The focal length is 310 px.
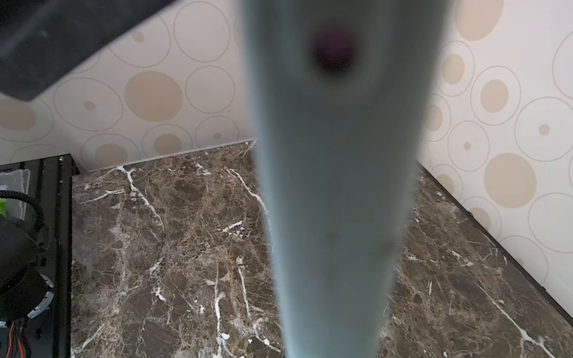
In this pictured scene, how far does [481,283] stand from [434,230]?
0.413ft

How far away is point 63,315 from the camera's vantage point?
1.495 ft

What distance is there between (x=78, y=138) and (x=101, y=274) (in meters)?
0.30

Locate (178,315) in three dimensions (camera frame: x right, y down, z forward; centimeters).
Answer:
(-15.2, 18.6, 45.7)

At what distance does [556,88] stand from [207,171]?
2.155 ft

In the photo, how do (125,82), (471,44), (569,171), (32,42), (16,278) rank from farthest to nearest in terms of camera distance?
(125,82)
(471,44)
(569,171)
(16,278)
(32,42)

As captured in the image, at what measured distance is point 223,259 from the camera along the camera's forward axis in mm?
525

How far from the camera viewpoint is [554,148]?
47.0 centimetres

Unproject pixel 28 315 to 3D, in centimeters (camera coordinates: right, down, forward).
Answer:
(-33.2, 17.0, 44.3)

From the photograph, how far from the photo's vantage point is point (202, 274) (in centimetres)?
50.4

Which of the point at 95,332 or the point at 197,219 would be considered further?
the point at 197,219

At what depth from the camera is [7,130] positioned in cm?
63.3

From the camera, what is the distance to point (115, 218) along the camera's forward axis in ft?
1.91

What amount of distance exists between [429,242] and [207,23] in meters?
0.59

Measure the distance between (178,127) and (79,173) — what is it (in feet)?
0.70

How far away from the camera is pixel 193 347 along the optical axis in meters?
0.42

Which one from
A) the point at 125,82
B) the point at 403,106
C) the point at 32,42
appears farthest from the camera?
the point at 125,82

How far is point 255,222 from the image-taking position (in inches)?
22.99

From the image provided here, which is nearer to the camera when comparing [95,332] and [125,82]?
[95,332]

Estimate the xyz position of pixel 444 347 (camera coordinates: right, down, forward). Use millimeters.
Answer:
(239, 240, 420)

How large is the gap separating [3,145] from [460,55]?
89.4 cm

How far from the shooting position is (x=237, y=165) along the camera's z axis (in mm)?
697

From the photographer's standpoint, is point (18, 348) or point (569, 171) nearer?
point (18, 348)
